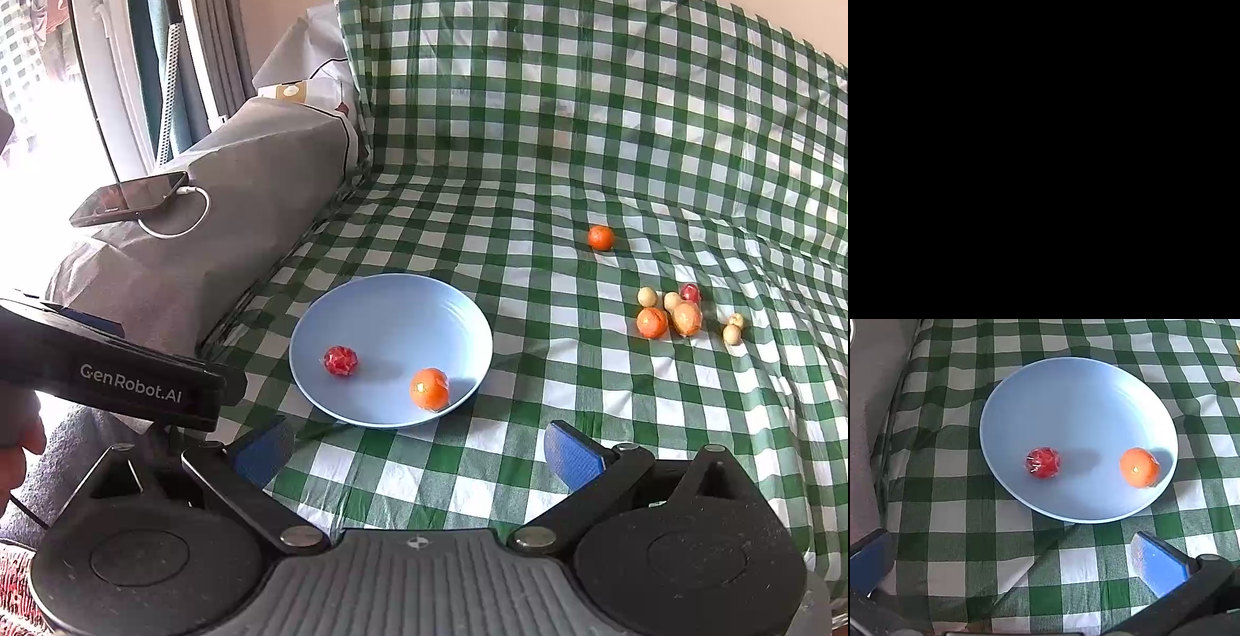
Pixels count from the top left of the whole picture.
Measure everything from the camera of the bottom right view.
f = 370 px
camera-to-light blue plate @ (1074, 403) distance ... 37.9 centimeters
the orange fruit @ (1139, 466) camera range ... 31.9 centimeters
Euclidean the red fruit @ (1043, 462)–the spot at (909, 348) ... 22.6 centimeters
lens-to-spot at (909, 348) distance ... 39.6 centimeters
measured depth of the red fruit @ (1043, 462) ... 32.0 centimeters
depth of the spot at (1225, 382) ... 42.0 centimeters
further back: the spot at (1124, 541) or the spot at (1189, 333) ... the spot at (1189, 333)
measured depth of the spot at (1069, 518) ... 29.8 centimeters
